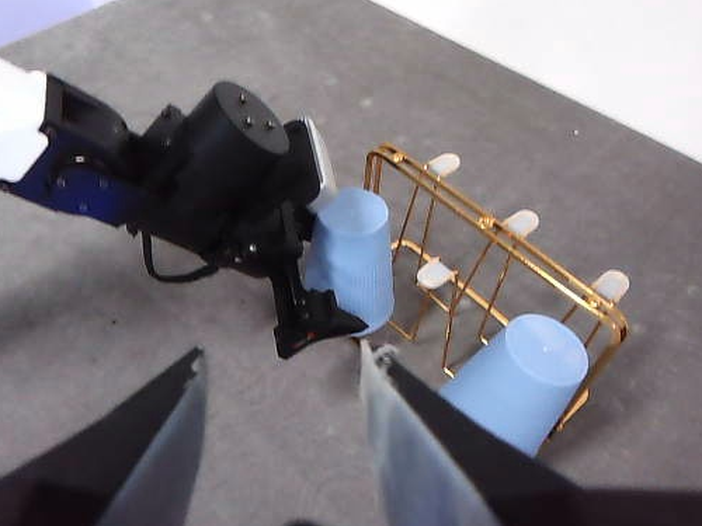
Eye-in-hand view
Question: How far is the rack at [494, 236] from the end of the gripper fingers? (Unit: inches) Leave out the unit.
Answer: 13.6

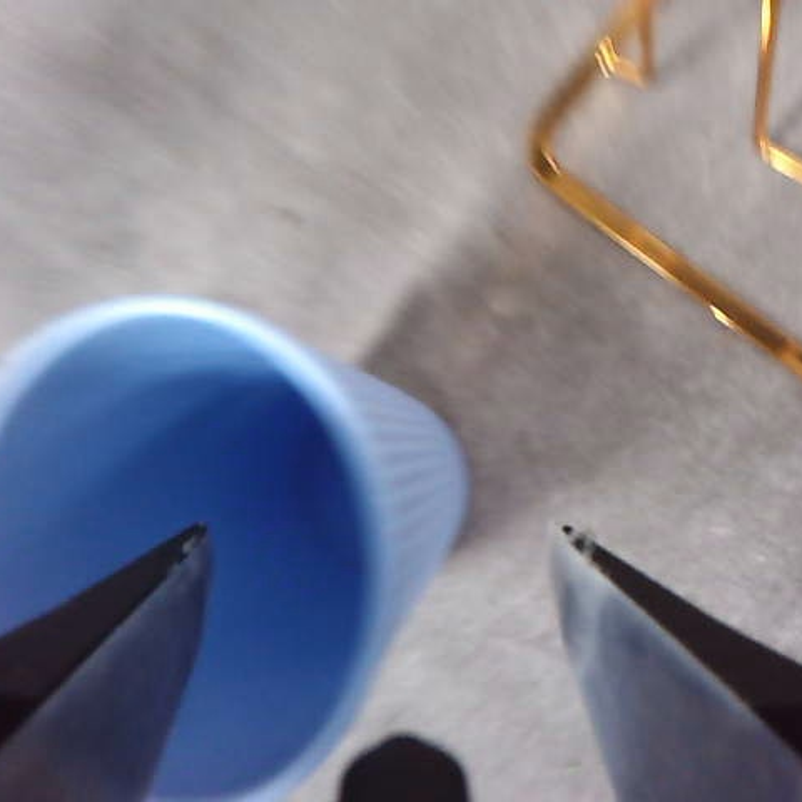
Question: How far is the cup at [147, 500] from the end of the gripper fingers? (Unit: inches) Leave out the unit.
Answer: 2.7

